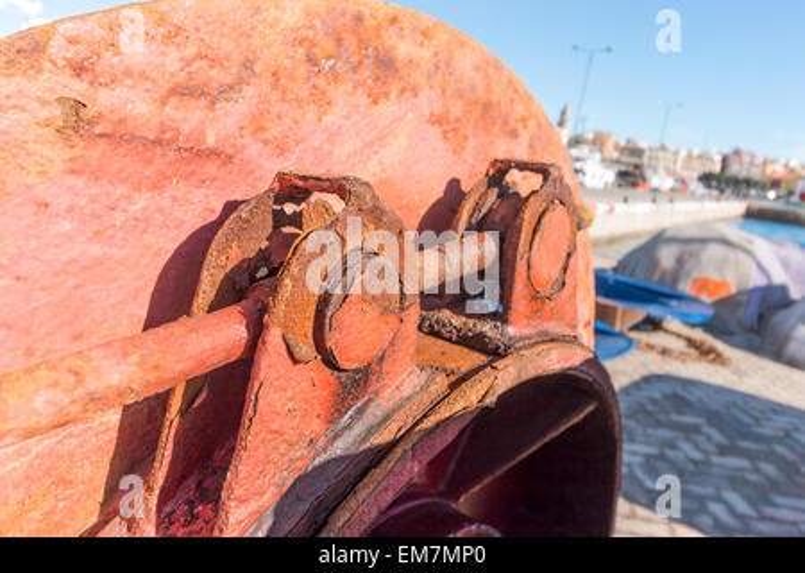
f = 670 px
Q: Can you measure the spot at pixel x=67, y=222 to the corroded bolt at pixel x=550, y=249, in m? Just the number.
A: 0.268
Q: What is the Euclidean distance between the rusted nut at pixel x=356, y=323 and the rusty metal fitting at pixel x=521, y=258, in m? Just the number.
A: 0.140
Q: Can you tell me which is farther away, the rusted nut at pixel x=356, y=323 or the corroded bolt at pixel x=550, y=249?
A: corroded bolt
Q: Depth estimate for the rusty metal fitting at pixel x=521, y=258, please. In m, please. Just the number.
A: 0.400
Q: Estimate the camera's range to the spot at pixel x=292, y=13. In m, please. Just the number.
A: 0.348
